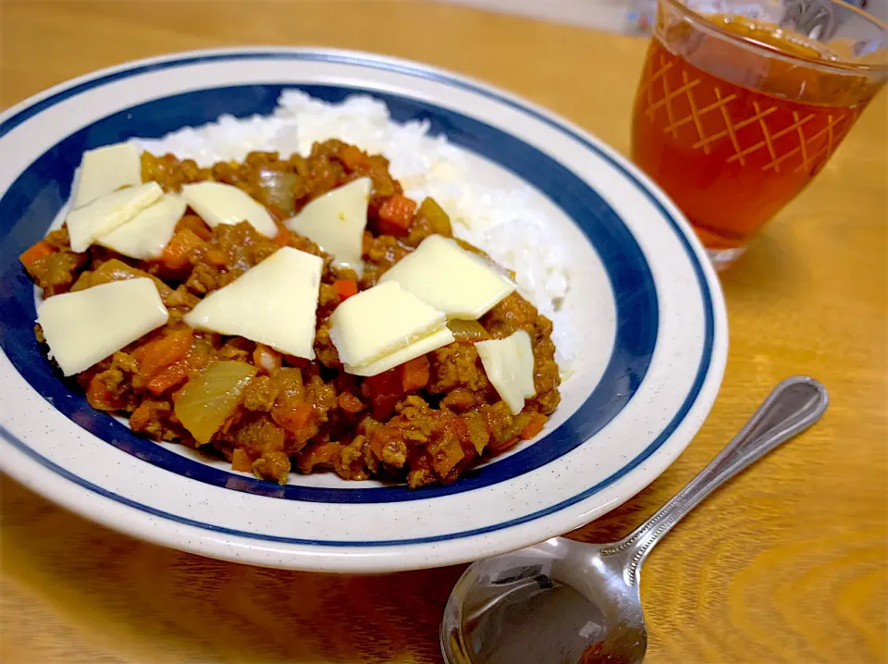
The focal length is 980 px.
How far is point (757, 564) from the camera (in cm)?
27.4
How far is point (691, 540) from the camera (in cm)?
27.7
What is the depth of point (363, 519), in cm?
22.6
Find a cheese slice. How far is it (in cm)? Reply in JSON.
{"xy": [450, 278], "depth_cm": 28.2}
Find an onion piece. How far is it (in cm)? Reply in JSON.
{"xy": [212, 398], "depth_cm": 25.5}
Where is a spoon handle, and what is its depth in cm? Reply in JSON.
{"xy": [732, 461], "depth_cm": 28.6}
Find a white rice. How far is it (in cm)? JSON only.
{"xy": [416, 175], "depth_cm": 35.6}
